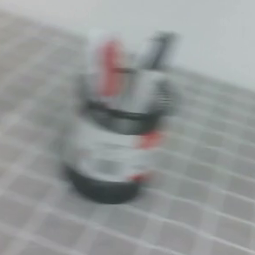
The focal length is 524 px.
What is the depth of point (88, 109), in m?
0.455
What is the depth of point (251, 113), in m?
0.713
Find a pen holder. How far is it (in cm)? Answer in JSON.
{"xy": [112, 137], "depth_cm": 45.4}
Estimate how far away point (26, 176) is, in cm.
50.4
